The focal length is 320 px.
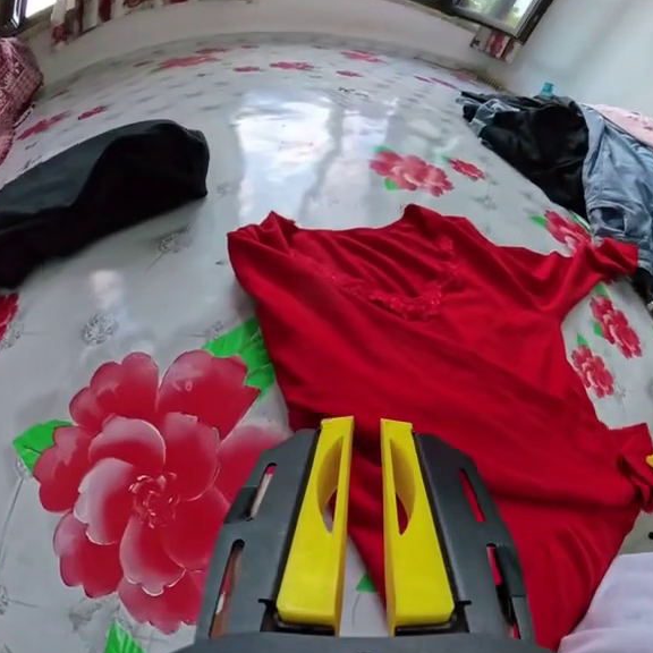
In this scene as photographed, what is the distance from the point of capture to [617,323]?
0.370 metres

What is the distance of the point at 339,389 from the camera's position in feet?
0.656

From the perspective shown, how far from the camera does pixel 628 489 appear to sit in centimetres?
18.7

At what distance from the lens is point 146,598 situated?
0.418ft

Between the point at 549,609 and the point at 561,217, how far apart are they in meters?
0.668

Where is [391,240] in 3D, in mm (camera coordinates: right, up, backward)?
(64, 89, -324)

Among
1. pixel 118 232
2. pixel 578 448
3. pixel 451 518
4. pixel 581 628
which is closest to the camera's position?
pixel 451 518

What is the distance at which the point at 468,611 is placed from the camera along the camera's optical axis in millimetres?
42

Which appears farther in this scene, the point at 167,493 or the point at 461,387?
the point at 461,387

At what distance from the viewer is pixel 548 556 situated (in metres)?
0.160

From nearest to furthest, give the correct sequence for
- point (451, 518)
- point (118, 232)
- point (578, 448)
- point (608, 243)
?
point (451, 518), point (578, 448), point (118, 232), point (608, 243)

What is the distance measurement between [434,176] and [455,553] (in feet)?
1.732

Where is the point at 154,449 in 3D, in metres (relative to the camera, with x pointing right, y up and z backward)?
(-0.115, -0.072, -0.183)

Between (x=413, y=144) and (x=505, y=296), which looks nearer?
(x=505, y=296)

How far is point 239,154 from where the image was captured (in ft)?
1.376

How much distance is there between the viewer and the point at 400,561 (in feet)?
0.187

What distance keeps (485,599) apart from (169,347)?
24.3cm

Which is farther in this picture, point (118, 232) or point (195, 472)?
point (118, 232)

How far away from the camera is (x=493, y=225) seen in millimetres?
422

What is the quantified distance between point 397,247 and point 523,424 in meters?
0.207

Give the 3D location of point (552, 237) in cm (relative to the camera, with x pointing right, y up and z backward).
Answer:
(36.7, 17.6, -45.6)

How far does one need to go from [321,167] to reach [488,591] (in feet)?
1.533
